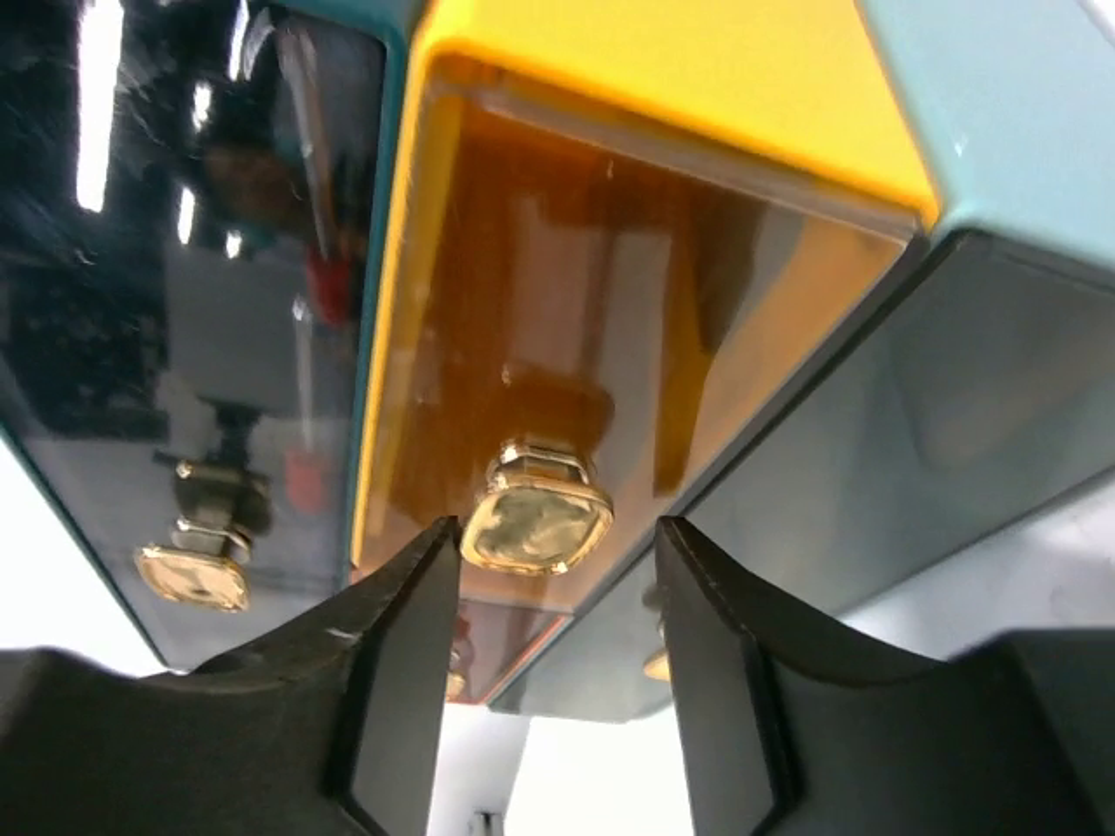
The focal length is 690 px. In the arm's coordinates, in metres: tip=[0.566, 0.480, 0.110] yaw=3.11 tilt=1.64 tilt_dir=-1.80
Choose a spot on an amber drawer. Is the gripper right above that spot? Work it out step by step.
Amber drawer: pixel (593, 296)
Spot straight below the gripper: (556, 530)
Error right in the picture ≈ 0.060 m
Error up in the picture ≈ -0.013 m (measured in the arm's xy plane; from this camera angle, the point appears above the landing spot)
Picture right, in the arm's axes = (cos(yaw), sin(yaw)) = (cos(3.11), sin(3.11)) = (-1.000, 0.032)
Picture up, in the arm's axes = (-sin(yaw), cos(yaw)) = (-0.032, -1.000)
Move = error right × picture right + error up × picture up = 0.060 × (-1.000, 0.032) + (-0.013) × (-0.032, -1.000) = (-0.060, 0.015) m
Goal = tip + move = (0.566, 0.480) + (-0.060, 0.015) = (0.506, 0.495) m
Length of the move = √((-0.060)² + 0.015²) = 0.062 m
Lined up (within 0.02 m)? 0.062 ≥ 0.02, so no
